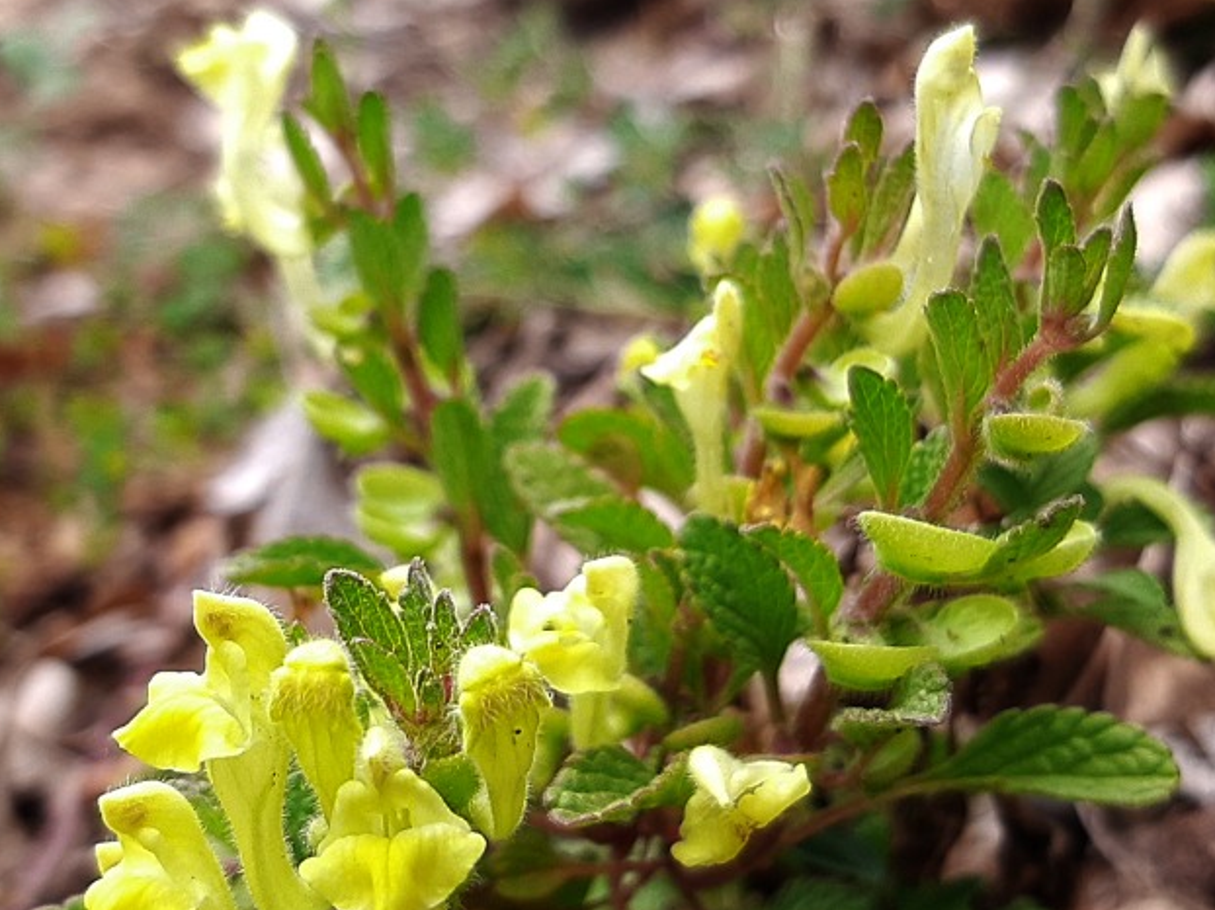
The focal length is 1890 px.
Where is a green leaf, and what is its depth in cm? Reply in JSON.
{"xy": [1063, 760], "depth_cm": 16.0}
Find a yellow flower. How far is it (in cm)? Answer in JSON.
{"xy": [940, 180], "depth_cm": 15.9}
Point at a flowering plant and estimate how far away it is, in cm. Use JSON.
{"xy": [653, 684], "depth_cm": 17.2}
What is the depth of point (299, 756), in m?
0.144
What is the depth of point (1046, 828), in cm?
20.8
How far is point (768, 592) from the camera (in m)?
0.153
